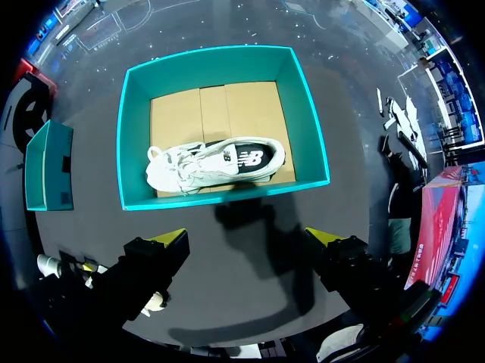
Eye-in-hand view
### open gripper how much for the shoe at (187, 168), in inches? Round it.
Approximately 3 inches.

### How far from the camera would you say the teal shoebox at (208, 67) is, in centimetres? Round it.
Depth: 30 centimetres.

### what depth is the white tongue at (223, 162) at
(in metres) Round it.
Looks like 0.27 metres.

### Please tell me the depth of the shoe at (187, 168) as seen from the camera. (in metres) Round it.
The shoe at (187, 168) sits about 0.28 metres away.

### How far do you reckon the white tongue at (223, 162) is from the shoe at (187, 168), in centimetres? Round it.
I'd say 7 centimetres.

